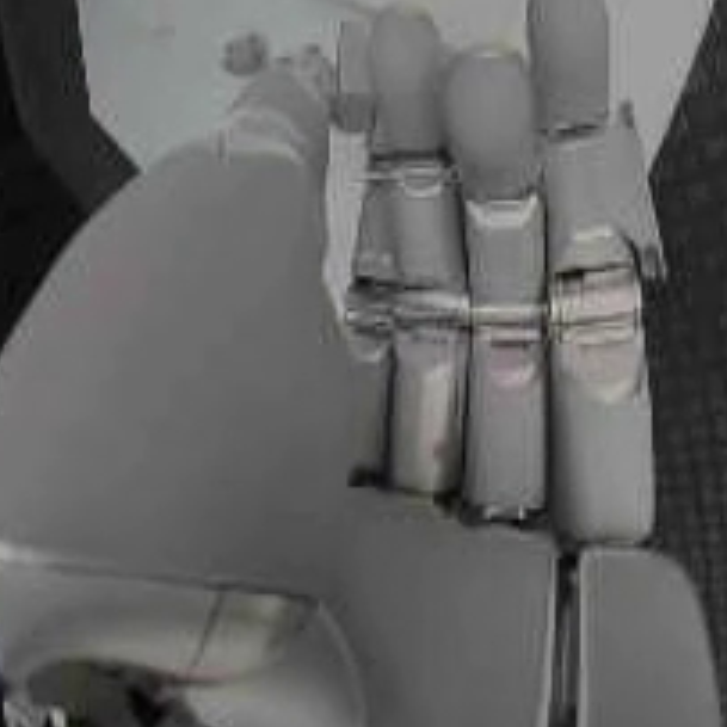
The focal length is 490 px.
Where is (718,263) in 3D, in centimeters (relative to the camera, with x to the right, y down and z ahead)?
(10.8, -1.7, 12.5)

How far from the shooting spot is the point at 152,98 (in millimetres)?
264

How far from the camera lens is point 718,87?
0.336ft

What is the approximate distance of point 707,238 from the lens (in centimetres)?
12.4

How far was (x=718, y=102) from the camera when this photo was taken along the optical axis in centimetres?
10.4

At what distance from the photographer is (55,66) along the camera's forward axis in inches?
14.20

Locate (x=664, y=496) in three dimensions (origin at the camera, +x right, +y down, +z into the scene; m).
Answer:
(0.119, 0.048, 0.177)

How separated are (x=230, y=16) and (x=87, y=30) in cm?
18.7

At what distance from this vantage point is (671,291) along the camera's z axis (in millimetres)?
139

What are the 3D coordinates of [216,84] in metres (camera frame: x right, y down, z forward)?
(-0.074, -0.111, 0.217)

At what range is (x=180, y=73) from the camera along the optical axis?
0.231m

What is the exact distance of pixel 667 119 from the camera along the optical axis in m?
0.113

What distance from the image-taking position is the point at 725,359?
5.40 inches
